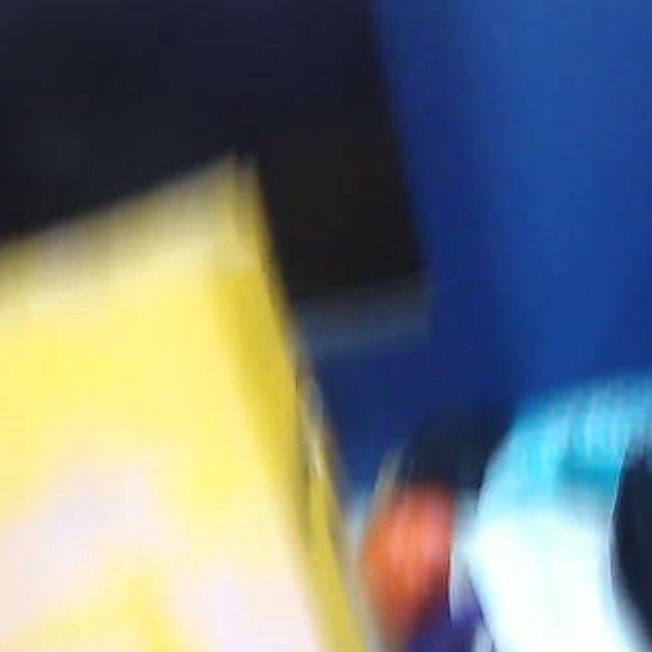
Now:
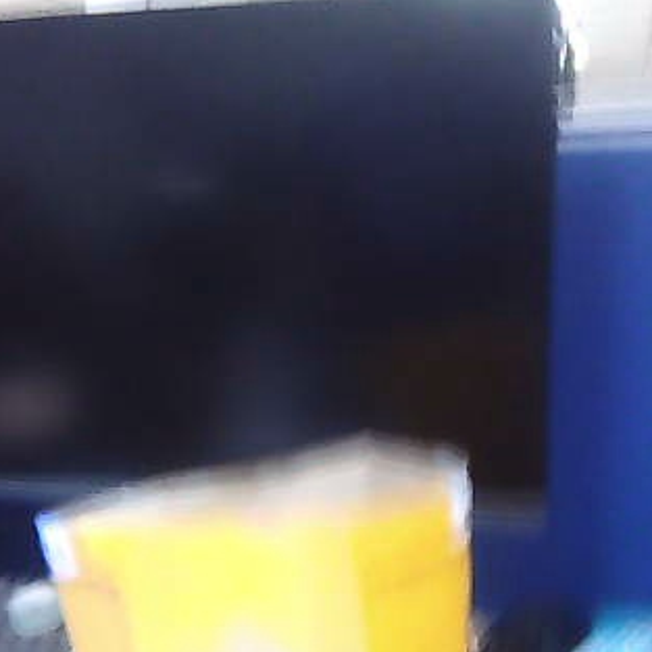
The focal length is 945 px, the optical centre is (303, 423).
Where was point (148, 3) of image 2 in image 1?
out of view
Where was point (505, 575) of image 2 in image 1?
[411, 402]
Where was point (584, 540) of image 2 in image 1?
[482, 342]
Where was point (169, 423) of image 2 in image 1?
hidden
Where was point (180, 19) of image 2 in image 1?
out of view
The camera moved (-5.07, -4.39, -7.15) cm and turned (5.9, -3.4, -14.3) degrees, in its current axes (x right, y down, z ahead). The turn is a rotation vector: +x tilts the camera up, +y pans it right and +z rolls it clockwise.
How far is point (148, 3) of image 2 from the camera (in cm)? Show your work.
In image 1: out of view, so can't triangulate
Estimated depth ≈ 65.0 cm
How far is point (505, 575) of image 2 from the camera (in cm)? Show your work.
In image 1: (411, 402)
Lens distortion: small
Corrected for the turn = (411, 402) rotated by (-5.9, 3.4, 14.3) degrees = (458, 534)
Shift in x = 458 − 505 = -47 px
Pixels from centre = 458 − 303 = 155 px
Depth = (focal length × move right − pixels from centre × move ahead) ÷ shift = (945 × (-5.07) − 155 × (-7.15)) ÷ (-47) = (-4791.15 − (-1108.25)) ÷ (-47) = -3682.9 ÷ (-47) = 78.4 cm
